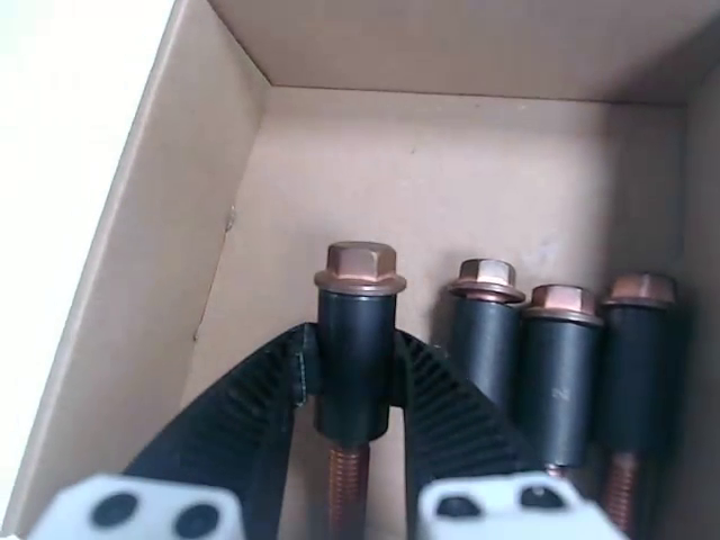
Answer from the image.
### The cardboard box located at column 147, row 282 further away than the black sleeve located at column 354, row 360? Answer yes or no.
Yes

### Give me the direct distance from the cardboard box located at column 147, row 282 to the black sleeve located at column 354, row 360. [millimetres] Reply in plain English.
The estimated distance from the black sleeve located at column 354, row 360 to the cardboard box located at column 147, row 282 is 69 millimetres.

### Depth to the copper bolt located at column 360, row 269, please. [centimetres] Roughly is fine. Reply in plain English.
The camera is separated from the copper bolt located at column 360, row 269 by 12 centimetres.

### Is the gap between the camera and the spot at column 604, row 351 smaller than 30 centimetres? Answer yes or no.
Yes

